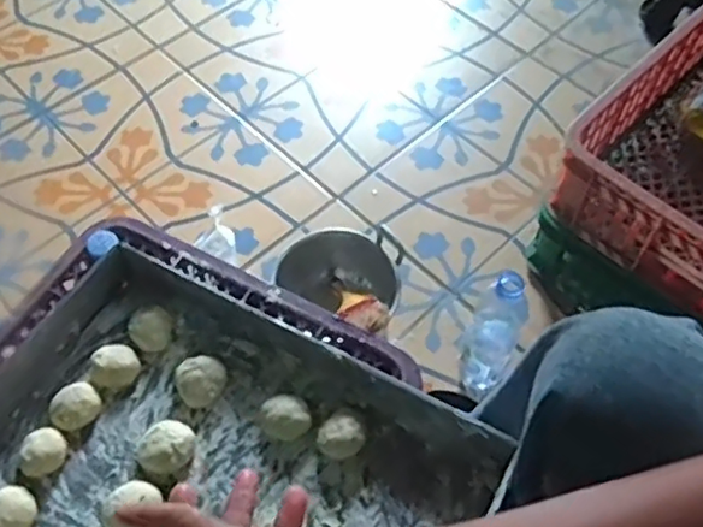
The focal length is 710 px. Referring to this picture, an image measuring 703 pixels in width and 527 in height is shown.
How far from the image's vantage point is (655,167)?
1025 millimetres

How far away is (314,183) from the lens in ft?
3.956

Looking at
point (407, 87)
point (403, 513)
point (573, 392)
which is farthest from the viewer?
point (407, 87)

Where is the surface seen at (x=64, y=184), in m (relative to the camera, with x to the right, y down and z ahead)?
(-0.481, -0.132, 1.194)

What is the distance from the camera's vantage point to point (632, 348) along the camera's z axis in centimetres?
43.7

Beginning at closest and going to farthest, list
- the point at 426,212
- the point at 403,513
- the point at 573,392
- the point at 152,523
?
the point at 152,523 → the point at 573,392 → the point at 403,513 → the point at 426,212

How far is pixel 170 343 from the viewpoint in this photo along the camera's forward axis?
71.5 cm

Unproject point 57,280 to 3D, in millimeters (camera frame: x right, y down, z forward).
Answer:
(-319, 19, 772)

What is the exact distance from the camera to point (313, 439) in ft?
2.173

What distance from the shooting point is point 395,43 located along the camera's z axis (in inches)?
56.08

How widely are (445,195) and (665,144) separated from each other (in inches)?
13.52

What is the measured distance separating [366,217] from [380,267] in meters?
0.176

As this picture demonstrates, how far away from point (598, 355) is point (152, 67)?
3.762 feet

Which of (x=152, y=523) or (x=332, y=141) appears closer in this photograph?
(x=152, y=523)

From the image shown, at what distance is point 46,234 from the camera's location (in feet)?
3.693

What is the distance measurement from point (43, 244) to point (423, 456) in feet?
2.415

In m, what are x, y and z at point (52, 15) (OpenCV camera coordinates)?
(-0.604, -0.502, 1.440)

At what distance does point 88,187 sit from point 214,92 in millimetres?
296

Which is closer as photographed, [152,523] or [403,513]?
[152,523]

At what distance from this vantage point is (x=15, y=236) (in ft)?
3.665

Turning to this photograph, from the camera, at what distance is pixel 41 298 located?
75.9 cm

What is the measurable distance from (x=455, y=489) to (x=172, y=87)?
3.182ft

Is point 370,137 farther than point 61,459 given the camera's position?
Yes
